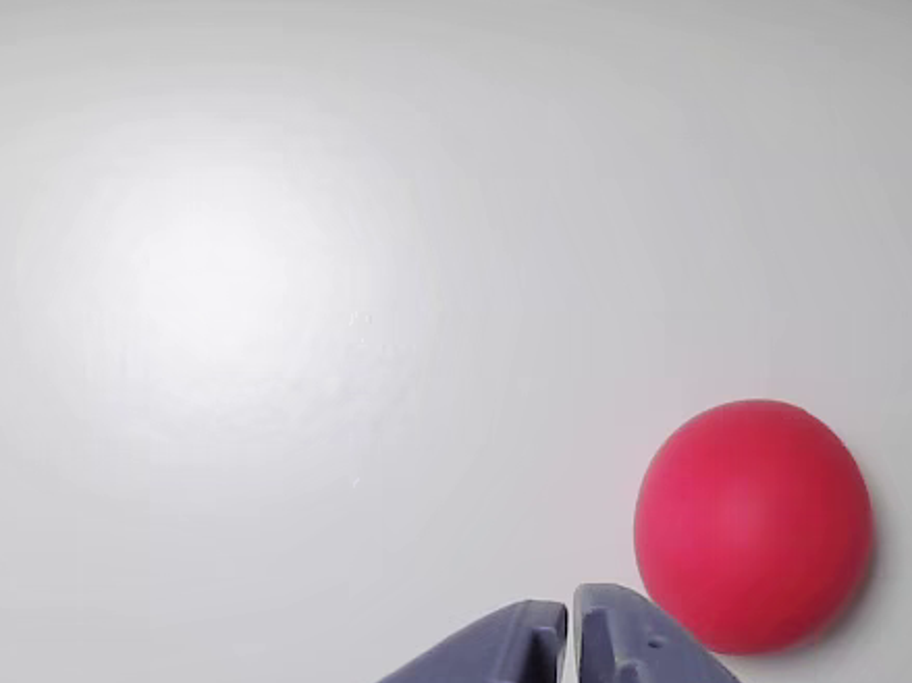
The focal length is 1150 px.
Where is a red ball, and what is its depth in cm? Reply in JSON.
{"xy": [755, 509], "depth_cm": 25.0}
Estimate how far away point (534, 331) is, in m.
0.304
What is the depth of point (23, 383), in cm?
30.1
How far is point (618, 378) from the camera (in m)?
0.304
